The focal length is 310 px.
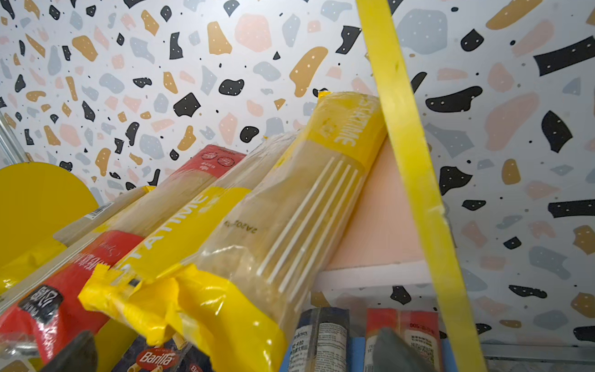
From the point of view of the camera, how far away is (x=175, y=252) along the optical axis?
191 millimetres

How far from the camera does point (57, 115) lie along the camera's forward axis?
1.979 ft

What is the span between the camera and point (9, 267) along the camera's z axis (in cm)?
28.4

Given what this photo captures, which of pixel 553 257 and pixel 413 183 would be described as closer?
pixel 413 183

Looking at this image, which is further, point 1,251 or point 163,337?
point 1,251

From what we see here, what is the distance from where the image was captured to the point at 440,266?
151 mm

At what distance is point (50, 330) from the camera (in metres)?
0.178

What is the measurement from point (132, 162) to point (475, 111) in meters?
0.611

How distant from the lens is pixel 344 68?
0.453m

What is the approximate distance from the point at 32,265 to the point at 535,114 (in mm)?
616

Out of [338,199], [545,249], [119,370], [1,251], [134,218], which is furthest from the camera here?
[545,249]

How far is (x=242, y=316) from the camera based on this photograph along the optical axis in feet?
0.436

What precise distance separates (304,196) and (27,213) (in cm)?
44.1

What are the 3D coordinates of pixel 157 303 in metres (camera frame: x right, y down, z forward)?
(-0.074, 0.058, 0.152)

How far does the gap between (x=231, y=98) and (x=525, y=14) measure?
381 millimetres

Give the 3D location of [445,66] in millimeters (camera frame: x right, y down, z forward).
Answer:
(179, -143, 427)

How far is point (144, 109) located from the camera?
1.815 ft

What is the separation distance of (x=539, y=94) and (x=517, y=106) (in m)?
0.021

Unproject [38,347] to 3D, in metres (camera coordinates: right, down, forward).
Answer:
(-0.172, 0.102, 0.178)

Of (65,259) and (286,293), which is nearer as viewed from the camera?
(286,293)

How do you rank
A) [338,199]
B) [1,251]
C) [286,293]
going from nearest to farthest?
[286,293]
[338,199]
[1,251]

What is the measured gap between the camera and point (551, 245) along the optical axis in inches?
19.86

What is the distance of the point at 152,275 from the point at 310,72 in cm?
37.4
